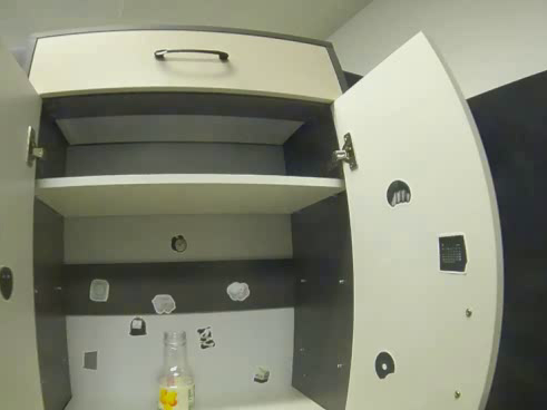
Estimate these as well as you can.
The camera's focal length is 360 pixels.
the dark handle at pixel (193, 51) distance from lens (cm): 52.6
estimated 3D distance, the point at (339, 353) to the dark handle at pixel (193, 51) (cm): 61.0
depth at the point at (106, 177) (cm): 46.8
the point at (335, 208) camera range (cm): 61.8
true distance the point at (106, 177) to the point at (458, 189) (cm): 45.5
the point at (394, 142) camera range (cm): 45.8
